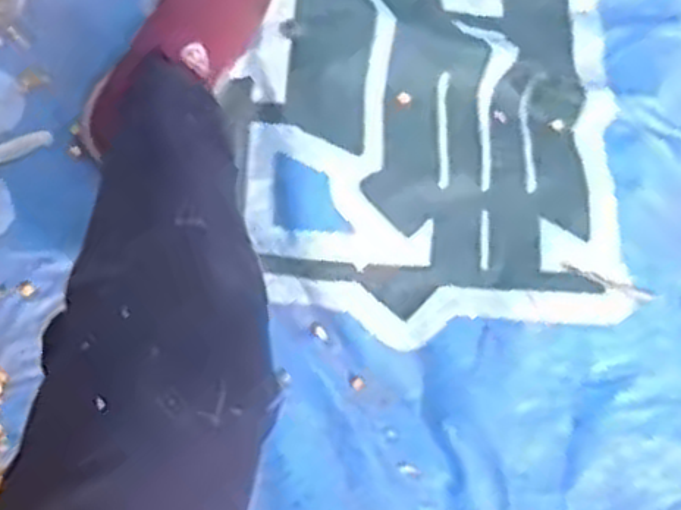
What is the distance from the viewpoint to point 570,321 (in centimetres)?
99.1

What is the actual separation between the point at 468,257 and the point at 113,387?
1.722 feet

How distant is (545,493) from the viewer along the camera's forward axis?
992 mm

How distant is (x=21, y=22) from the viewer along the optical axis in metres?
0.907

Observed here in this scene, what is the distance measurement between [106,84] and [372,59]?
242 mm

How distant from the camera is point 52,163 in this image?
36.10 inches

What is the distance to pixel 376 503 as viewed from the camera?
0.958 meters

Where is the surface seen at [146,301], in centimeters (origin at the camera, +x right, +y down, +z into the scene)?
(-10.6, 2.5, 54.6)

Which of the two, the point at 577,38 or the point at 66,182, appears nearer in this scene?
the point at 66,182

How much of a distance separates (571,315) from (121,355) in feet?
1.849

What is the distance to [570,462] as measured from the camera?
3.270 feet

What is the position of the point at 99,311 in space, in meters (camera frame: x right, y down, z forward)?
(-0.135, 0.032, 0.558)

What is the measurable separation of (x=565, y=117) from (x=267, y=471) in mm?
426

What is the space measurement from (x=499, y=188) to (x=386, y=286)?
0.135 meters

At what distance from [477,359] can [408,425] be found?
86mm

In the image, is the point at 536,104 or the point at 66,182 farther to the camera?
the point at 536,104

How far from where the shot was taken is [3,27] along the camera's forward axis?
903mm

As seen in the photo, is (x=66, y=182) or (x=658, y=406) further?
(x=658, y=406)

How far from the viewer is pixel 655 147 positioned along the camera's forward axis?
1.052 meters

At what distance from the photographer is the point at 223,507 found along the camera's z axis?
52.2cm

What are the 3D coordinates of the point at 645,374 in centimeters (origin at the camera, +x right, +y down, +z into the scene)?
(26.2, 10.8, 100.7)
